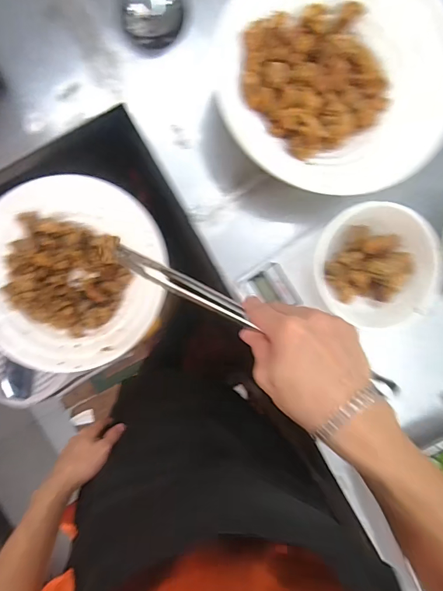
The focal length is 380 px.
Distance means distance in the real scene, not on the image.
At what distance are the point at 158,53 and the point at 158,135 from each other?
0.12 meters

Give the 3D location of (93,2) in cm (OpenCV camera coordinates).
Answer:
(-17.5, -39.6, 52.5)

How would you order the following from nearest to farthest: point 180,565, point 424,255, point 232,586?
point 232,586 → point 180,565 → point 424,255

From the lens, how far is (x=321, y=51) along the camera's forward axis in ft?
1.61

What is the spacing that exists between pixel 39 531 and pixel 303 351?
0.38 meters

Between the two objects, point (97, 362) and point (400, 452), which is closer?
point (400, 452)

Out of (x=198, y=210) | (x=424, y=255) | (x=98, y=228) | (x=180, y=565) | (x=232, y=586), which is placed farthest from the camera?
(x=98, y=228)

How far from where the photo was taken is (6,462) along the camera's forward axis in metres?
1.40

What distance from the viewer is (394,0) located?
522 mm

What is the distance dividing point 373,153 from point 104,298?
0.44 m

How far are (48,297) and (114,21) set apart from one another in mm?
409

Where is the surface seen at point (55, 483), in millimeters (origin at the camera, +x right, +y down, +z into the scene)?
(-211, 239, 461)

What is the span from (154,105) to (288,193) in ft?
0.74

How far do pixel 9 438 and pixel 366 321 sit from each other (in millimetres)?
1451

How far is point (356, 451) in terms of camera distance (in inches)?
10.86

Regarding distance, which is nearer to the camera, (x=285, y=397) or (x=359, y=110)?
(x=285, y=397)

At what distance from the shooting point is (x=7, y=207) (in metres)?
0.58

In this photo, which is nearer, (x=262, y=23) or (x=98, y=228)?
(x=262, y=23)

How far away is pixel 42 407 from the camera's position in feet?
4.57

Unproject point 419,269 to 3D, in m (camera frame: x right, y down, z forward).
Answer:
(0.241, -0.030, 0.480)

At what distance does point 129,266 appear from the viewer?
0.41m

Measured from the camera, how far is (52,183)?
595 millimetres

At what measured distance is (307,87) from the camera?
496 millimetres
